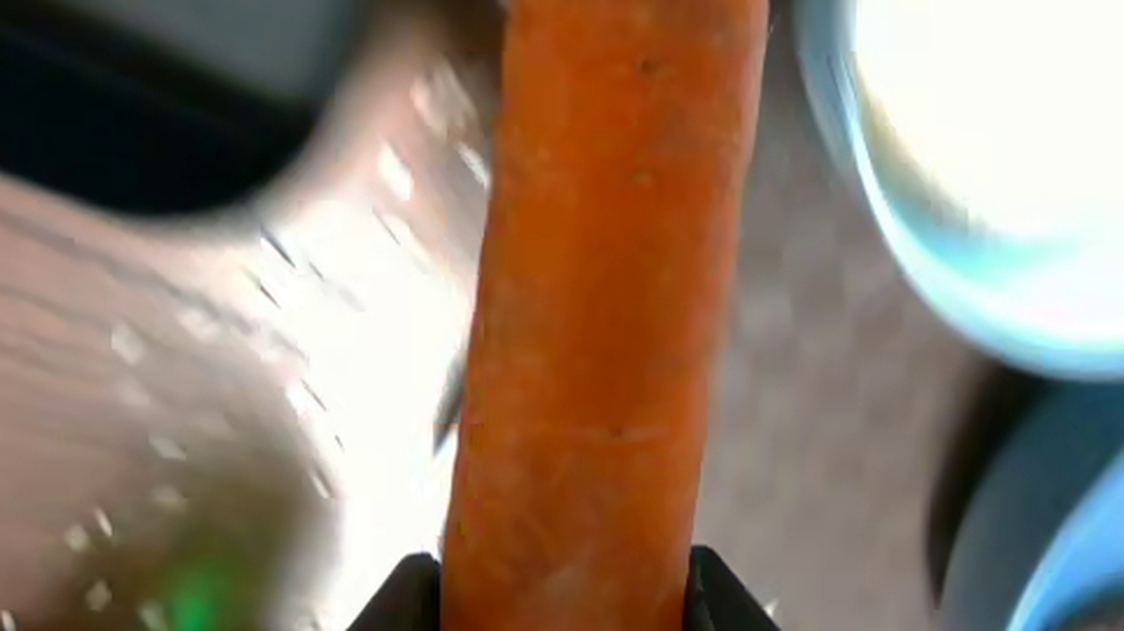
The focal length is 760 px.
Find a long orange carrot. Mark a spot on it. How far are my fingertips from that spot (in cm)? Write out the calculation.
Where the fingertips would meet: pixel (556, 589), depth ≈ 9.5 cm
Long orange carrot: pixel (606, 252), depth ≈ 7.0 cm
Ahead = object depth − fingertip depth = 7.0 − 9.5 = -2.5 cm
Right of the fingertips ≈ 0.5 cm
Down from the fingertips ≈ -4.0 cm
Total distance = √(ahead² + right² + down²) = √((-2.5)² + 0.5² + (-4.0)²) = 4.7 cm
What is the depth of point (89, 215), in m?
0.148
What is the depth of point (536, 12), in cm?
7.3
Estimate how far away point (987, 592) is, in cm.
17.8
